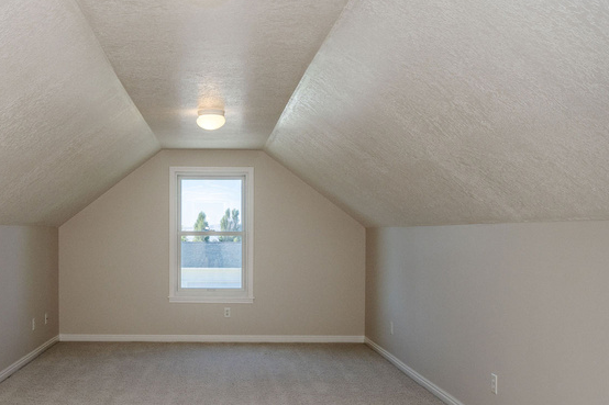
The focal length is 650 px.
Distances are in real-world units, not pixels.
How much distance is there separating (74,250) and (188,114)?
2828mm

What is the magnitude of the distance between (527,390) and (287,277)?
3974mm

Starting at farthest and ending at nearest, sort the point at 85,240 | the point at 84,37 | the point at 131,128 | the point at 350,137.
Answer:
the point at 85,240 → the point at 131,128 → the point at 350,137 → the point at 84,37

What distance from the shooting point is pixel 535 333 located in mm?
3553

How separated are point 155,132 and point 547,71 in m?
4.25

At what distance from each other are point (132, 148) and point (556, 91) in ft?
14.4

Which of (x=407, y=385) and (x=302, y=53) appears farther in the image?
(x=407, y=385)

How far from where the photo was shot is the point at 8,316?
517 centimetres

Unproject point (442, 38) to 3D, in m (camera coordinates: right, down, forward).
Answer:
(0.47, -0.57, 2.43)

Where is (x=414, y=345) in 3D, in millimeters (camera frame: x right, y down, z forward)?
(921, 1218, 5627)

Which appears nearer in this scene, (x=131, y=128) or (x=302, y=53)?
(x=302, y=53)

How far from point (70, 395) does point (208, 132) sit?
2.62 m

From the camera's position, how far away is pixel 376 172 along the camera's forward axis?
15.7ft

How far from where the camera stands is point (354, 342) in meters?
7.31

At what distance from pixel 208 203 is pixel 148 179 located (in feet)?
2.40

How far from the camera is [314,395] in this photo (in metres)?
4.91

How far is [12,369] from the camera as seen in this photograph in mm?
5231

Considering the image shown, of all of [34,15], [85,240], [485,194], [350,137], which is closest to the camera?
[34,15]

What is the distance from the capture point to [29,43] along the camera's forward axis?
2594mm

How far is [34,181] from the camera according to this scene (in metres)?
4.59

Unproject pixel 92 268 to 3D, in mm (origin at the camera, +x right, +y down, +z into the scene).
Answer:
(-2373, 737, 7019)

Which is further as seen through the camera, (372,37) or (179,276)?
(179,276)

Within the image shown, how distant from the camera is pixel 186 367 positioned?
5747 mm
